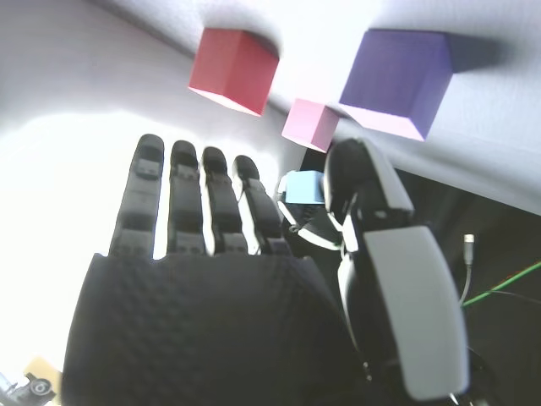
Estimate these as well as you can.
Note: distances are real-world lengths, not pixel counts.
The Euclidean distance from point (336, 27) to point (199, 74) measures 13.6 cm.
The distance between the lens and point (336, 27) is 17.1 cm.
Between point (403, 85) and point (21, 40), the one lying at greater depth is point (21, 40).
distance from point (403, 85) to point (103, 124) is roughly 37.9 cm
Point (103, 124) sits 36.2 cm from the camera.
The distance separating point (21, 40) and point (31, 156) is roughly 13.1 cm.
Point (199, 74) sits 25.0 cm from the camera.
